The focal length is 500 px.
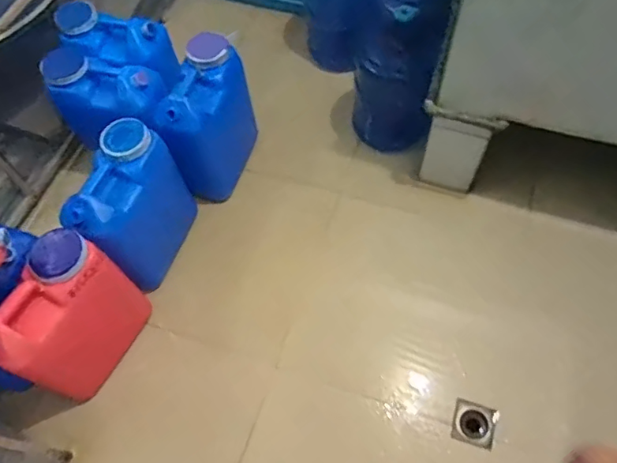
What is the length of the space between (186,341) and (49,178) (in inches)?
29.21

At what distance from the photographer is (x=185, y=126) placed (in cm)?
139.5

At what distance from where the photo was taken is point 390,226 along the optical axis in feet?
5.767

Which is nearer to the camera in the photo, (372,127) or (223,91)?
(223,91)

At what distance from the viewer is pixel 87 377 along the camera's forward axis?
1315mm

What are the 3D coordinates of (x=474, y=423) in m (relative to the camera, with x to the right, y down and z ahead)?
(0.425, 0.489, 1.289)

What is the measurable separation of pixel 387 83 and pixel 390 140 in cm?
19.3

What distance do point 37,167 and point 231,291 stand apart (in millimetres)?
806

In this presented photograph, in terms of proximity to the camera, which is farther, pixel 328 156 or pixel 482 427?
pixel 328 156

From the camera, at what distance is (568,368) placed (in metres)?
1.843

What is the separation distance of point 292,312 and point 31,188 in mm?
924

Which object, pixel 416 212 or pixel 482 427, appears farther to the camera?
pixel 416 212

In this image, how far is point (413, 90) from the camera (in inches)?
58.56

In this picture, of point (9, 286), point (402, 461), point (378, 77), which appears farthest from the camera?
point (378, 77)

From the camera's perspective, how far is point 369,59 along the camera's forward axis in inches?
57.79

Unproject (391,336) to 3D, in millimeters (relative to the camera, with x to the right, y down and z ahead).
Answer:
(269, 337, 1627)

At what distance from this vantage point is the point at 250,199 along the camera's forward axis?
164.4 cm

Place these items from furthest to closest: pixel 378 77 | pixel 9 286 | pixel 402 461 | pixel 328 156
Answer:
pixel 328 156, pixel 378 77, pixel 402 461, pixel 9 286

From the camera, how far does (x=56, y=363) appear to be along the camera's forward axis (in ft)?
3.922

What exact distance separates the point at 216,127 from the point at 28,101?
706 millimetres

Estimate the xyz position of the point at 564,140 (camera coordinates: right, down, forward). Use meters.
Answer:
(0.739, -0.263, 1.455)

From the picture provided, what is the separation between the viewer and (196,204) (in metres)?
1.557

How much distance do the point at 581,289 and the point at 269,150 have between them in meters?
1.129
